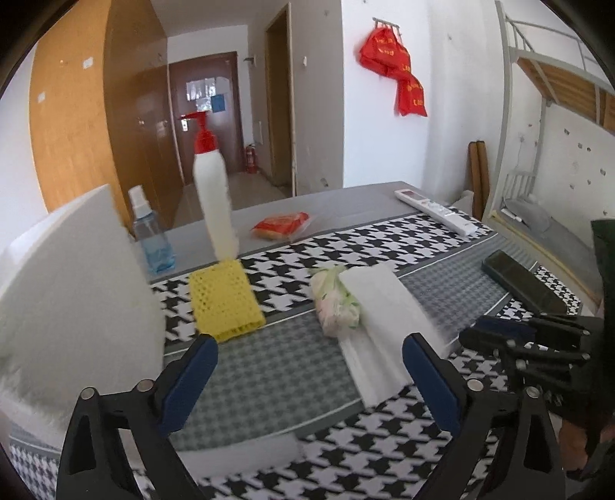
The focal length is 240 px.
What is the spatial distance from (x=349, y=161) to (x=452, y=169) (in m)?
1.092

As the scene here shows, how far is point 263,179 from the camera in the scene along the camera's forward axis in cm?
305.2

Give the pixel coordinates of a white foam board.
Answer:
(73, 292)

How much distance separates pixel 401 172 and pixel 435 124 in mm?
505

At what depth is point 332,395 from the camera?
6.61 inches

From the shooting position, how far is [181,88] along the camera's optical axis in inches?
90.85

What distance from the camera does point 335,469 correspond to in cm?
11.9

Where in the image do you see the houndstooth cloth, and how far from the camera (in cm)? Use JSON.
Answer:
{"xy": [277, 389], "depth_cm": 17.3}

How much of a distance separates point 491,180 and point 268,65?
2.603m

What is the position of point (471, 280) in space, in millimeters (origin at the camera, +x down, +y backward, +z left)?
(17, -265, -218)

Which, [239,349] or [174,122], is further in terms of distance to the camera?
[174,122]

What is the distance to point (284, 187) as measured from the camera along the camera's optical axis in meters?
2.733

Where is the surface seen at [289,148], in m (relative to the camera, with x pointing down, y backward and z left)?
(-1.389, -2.505, 0.236)

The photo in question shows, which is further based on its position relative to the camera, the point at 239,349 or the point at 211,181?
the point at 211,181

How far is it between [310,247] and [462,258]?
0.230 metres

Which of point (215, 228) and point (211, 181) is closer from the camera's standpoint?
point (211, 181)

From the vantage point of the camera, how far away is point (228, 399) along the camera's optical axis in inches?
6.45

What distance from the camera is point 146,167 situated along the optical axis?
1.408 meters

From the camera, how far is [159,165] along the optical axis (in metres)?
1.810
